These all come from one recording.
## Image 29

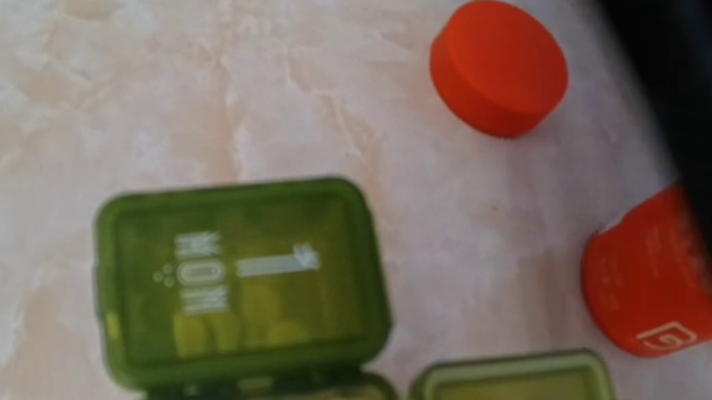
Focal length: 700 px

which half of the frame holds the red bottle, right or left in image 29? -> Right
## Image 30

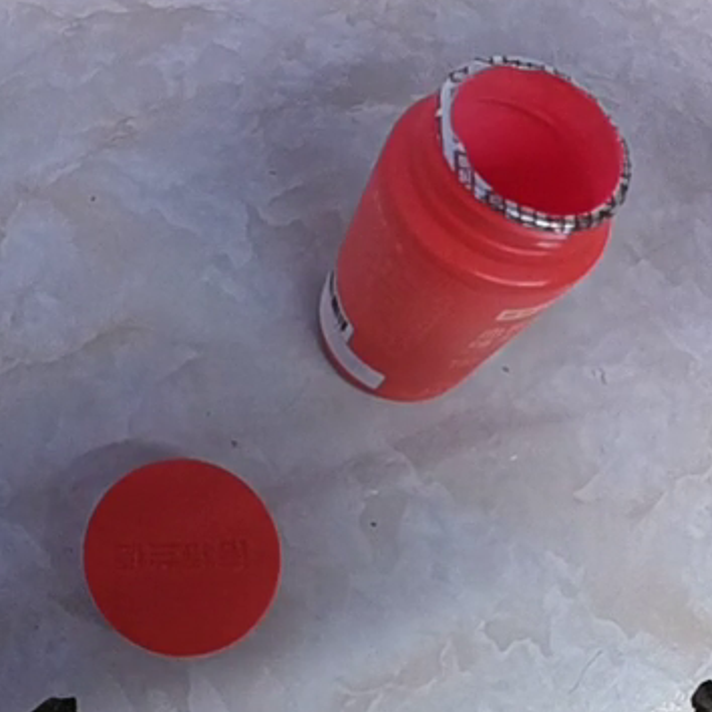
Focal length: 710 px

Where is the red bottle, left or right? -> Right
